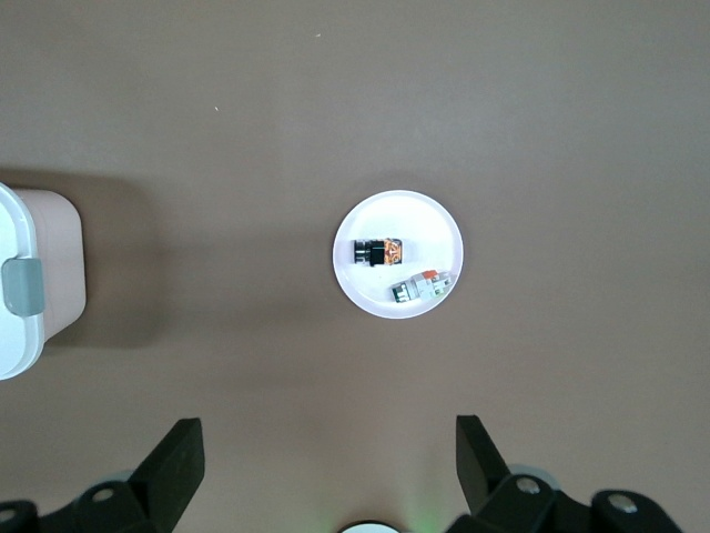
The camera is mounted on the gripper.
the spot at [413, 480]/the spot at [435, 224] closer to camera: the spot at [435, 224]
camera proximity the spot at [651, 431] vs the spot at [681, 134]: the spot at [681, 134]
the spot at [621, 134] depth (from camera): 59 cm
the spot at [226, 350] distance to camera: 66 cm
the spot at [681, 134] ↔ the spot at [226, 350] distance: 73 cm
